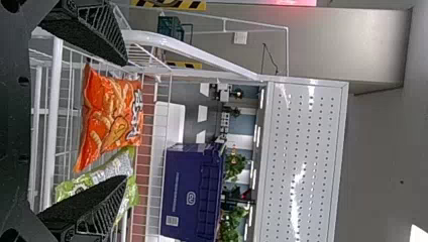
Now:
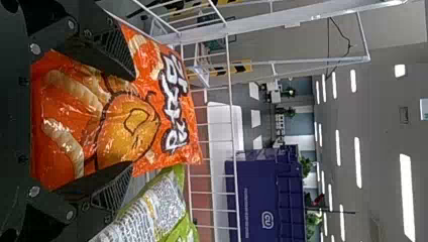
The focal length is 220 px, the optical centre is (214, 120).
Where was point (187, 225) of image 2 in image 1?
[132, 181]
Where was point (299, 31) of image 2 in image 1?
[243, 49]
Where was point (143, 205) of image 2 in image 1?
[113, 164]
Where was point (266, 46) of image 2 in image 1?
[217, 55]
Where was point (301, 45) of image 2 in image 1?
[244, 61]
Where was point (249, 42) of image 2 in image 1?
[203, 49]
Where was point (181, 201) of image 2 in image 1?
[131, 167]
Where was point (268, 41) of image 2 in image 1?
[218, 51]
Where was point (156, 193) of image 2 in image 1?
[120, 160]
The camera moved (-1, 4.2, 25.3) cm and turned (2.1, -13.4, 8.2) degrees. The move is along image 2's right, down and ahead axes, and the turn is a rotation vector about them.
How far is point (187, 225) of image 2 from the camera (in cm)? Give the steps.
In image 1: (132, 181)
Lens distortion: small
Corrected for the turn = (132, 181) rotated by (-2.1, 13.4, -8.2) degrees = (196, 193)
Parallax in y = 193 − 225 = -32 px
Pixels from centre = 193 − 120 = 73 px
Depth = (focal length × move down − pixels from centre × move ahead) / parallax = (220 × 4.2 − 73 × 25.3) / (-32) = (924 − 1846.9) / (-32) = -922.9 / (-32) = 28.8 cm
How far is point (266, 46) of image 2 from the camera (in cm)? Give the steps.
In image 1: (217, 55)
Lens distortion: small
Corrected for the turn = (217, 55) rotated by (-2.1, 13.4, -8.2) degrees = (260, 59)
Parallax in y = 59 − 46 = 13 px
Pixels from centre = 59 − 120 = -61 px
Depth = (focal length × move down − pixels from centre × move ahead) / parallax = (220 × 4.2 − (-61) × 25.3) / 13 = (924 − (-1543.3)) / 13 = 2467.3 / 13 = 189.8 cm
